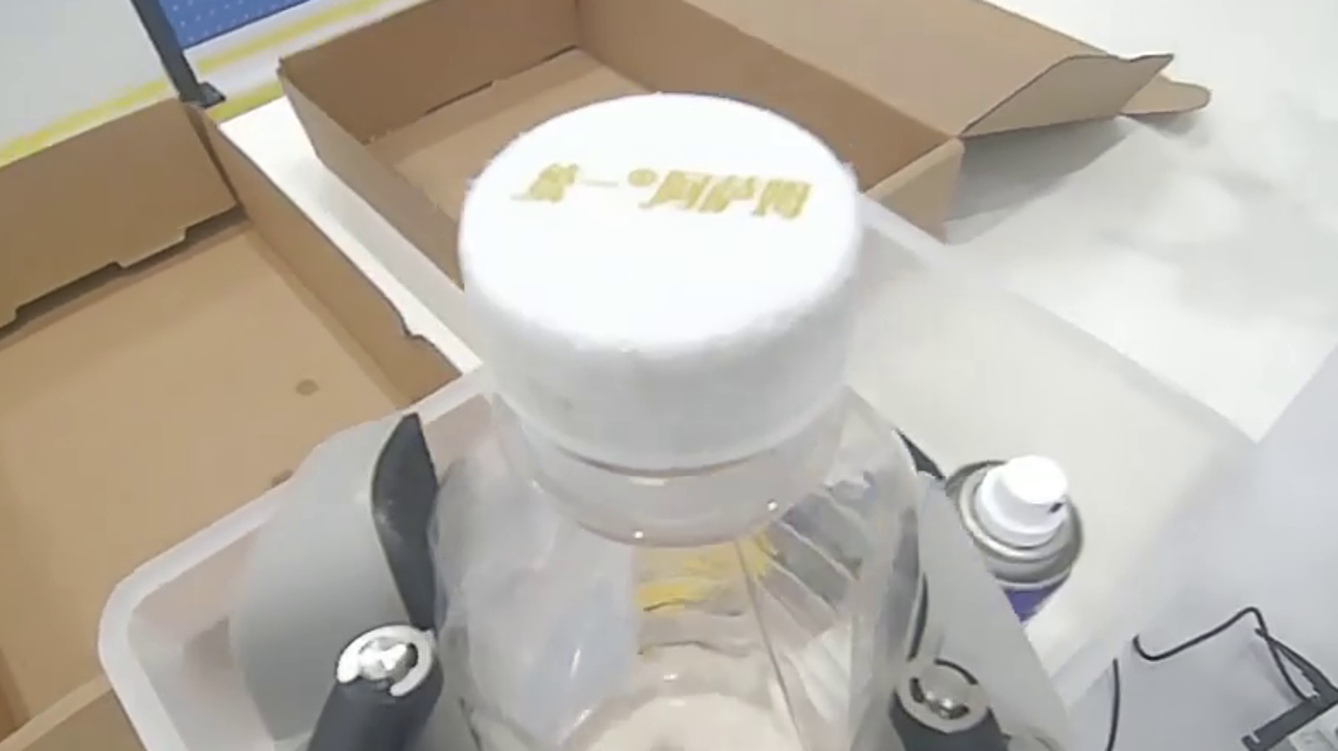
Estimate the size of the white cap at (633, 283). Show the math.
Actual span ≈ 3.5 cm
Opposite edges: (465, 283), (850, 283)
Span in the image = 850 - 465 = 385 px
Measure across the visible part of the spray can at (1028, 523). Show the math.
Actual span ≈ 3.8 cm
Opposite edges: (991, 462), (1063, 581)
Span in the image = sqrt((1063 - 991)^2 + (581 - 462)^2) = 139 px
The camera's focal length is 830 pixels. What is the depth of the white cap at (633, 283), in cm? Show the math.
Depth = focal length * actual span / span in the image = 830 * 3.5 / 385 = 7.5 cm
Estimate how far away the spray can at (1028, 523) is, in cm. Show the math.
Depth = focal length * actual span / span in the image = 830 * 3.8 / 139 = 22.7 cm
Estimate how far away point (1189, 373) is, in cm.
39.3
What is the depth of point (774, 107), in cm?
47.3
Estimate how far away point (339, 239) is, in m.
0.469
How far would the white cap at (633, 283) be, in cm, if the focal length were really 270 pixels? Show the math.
Depth = focal length * actual span / span in the image = 270 * 3.5 / 385 = 2.5 cm
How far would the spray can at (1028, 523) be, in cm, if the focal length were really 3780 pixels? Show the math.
Depth = focal length * actual span / span in the image = 3780 * 3.8 / 139 = 103.3 cm
